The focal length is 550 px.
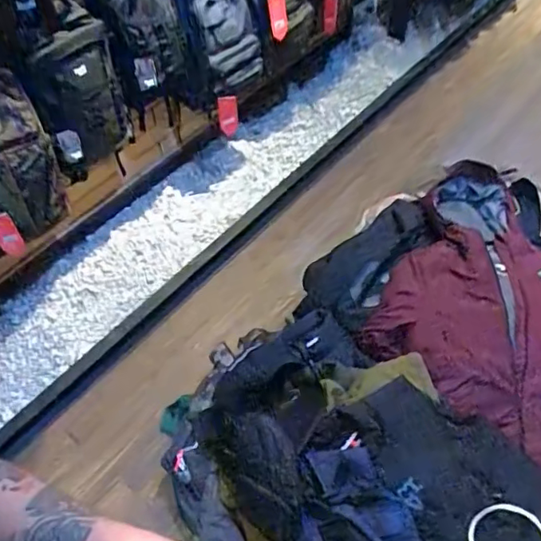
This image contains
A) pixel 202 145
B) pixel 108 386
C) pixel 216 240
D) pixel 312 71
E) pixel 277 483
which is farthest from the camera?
pixel 312 71

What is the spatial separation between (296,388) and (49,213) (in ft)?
3.07

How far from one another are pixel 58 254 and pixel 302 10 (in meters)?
1.20

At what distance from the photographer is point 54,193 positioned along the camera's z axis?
5.325 ft

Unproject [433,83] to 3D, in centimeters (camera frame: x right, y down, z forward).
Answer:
(71.6, -81.5, 259.7)

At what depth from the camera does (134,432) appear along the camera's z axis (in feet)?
5.27

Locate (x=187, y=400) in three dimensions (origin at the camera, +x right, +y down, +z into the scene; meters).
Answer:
(-0.235, 0.368, 1.489)

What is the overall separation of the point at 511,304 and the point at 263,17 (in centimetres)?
120.1

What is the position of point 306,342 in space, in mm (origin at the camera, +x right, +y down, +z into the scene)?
(90, 185, 1372)

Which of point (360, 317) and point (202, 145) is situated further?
point (202, 145)

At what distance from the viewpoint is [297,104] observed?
8.725ft

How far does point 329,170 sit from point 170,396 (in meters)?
1.10

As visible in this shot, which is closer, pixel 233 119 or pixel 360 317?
pixel 360 317

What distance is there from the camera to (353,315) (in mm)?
1410

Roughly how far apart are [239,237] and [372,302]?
66.2 centimetres

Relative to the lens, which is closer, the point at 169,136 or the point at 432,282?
the point at 432,282

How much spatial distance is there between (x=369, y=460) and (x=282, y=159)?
1380 mm

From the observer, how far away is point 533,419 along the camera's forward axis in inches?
52.13

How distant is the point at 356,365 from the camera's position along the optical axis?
132.8cm

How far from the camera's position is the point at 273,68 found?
2.21 metres

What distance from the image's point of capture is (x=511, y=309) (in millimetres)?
1367

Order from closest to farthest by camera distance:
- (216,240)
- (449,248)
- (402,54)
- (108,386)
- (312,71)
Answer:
1. (449,248)
2. (108,386)
3. (216,240)
4. (312,71)
5. (402,54)

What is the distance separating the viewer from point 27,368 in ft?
5.41
